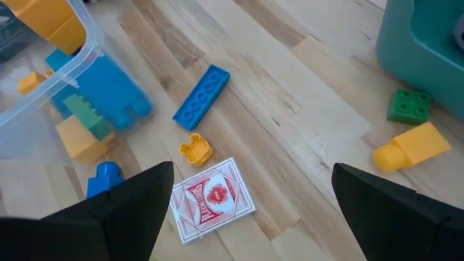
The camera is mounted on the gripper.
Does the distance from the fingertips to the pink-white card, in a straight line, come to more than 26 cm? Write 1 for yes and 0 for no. 0
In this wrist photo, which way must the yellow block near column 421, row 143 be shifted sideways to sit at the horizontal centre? left
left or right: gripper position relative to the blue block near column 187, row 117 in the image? right
